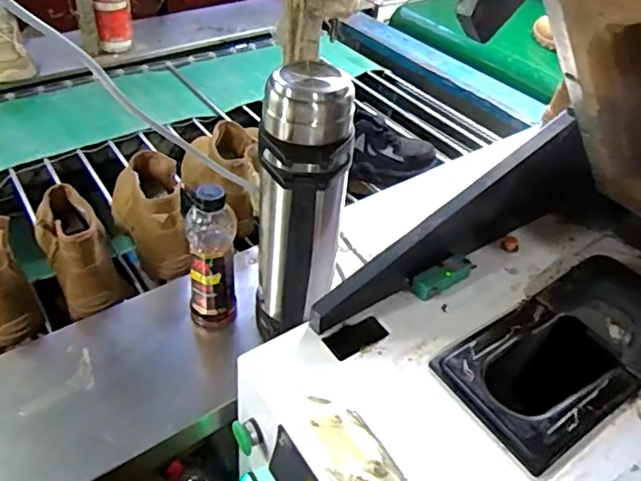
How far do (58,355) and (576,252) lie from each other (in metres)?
0.716

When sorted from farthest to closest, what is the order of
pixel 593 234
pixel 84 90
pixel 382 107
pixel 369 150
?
pixel 382 107 → pixel 84 90 → pixel 369 150 → pixel 593 234

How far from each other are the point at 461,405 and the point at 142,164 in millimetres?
574

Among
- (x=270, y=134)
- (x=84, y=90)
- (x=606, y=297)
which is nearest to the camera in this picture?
(x=270, y=134)

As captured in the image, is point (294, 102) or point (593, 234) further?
point (593, 234)

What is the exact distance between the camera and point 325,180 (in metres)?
0.618

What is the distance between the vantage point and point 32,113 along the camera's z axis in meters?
1.108

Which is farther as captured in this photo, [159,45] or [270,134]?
[159,45]

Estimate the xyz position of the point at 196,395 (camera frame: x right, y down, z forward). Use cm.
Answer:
(-16.1, 19.8, 73.3)

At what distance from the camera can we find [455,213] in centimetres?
68.8

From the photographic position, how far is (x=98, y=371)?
2.413 feet

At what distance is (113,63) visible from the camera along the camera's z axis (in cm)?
132.1

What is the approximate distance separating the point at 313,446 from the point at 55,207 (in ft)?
1.555

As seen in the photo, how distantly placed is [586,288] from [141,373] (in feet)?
1.880

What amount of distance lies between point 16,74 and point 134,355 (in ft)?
2.376

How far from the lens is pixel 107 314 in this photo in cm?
80.4

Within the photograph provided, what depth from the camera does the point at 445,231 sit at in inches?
27.72

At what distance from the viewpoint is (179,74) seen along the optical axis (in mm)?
1413

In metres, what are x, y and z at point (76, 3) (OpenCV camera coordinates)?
(-0.591, -0.573, 1.286)

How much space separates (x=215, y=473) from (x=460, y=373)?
81.9 centimetres

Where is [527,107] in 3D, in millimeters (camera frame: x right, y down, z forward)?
(502, -327, 1355)

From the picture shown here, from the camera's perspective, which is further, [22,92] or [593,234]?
[22,92]

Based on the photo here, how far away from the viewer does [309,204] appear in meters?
0.624
